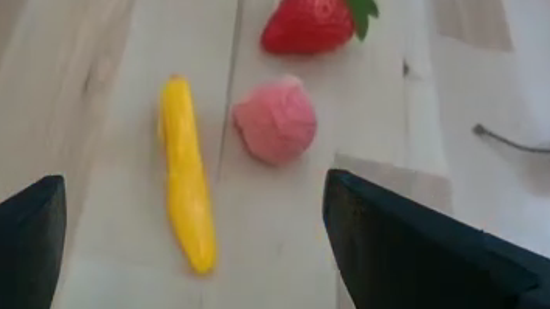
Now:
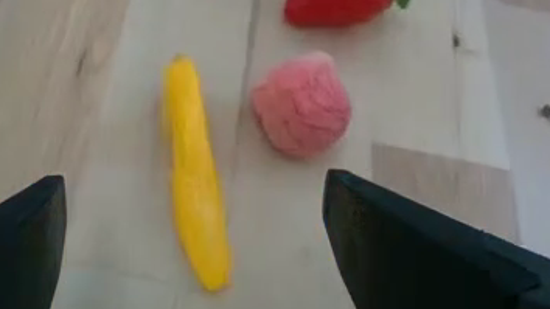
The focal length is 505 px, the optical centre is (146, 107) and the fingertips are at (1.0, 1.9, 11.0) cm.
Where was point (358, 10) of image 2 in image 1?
[323, 41]
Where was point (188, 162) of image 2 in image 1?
[181, 166]
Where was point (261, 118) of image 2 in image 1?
[242, 130]
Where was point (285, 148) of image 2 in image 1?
[261, 156]
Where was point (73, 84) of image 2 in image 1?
[80, 99]
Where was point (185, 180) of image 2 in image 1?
[179, 182]
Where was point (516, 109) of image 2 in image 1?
[454, 127]
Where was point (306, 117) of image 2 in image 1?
[281, 130]
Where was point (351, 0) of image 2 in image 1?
[318, 33]
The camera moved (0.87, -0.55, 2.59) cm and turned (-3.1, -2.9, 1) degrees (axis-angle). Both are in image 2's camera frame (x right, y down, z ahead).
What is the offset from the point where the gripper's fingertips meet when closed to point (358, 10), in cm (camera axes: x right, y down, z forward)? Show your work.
Same point in image 1: (323, 41)
Lens distortion: small
Corrected for the turn = (323, 41) rotated by (3.1, 2.9, -1) degrees = (353, 8)
Shift in x = 353 - 358 = -5 px, too small to triangulate
Depth ≈ 16.8 cm
Right of the camera = (x - centre x) * depth / focal length = (358 - 146) * 16.8 / 505 = 7.1 cm
Down from the camera = (y - centre y) * depth / focal length = (10 - 107) * 16.8 / 505 = -3.2 cm
From the fingertips = (right, down, depth) - fingertips = (7.1, -3.2, 16.8) - (1.0, 1.9, 11.0) = (6.1, -5.1, 5.8) cm
Would closing now pinch that exact spot? no
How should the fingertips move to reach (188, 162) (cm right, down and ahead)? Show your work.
Same point in image 1: (181, 166)
Lens distortion: small
Corrected for the turn = (181, 166) rotated by (3.1, 2.9, -1) degrees = (207, 138)
Shift in y = 138 - 162 = -24 px
Pixels from centre = 138 - 107 = 31 px
Depth = (focal length * move down - pixels from centre * move ahead) / shift = (505 * (-0.55) - 31 * 2.59) / (-24) = (-277.75 - 80.29) / (-24) = -358.04 / (-24) = 14.9 cm
Right of the camera = (x - centre x) * depth / focal length = (188 - 146) * 14.9 / 505 = 1.2 cm
Down from the camera = (y - centre y) * depth / focal length = (162 - 107) * 14.9 / 505 = 1.6 cm
From the fingertips = (right, down, depth) - fingertips = (1.2, 1.6, 14.9) - (1.0, 1.9, 11.0) = (0.2, -0.3, 3.9) cm
Would closing now pinch that exact spot? no
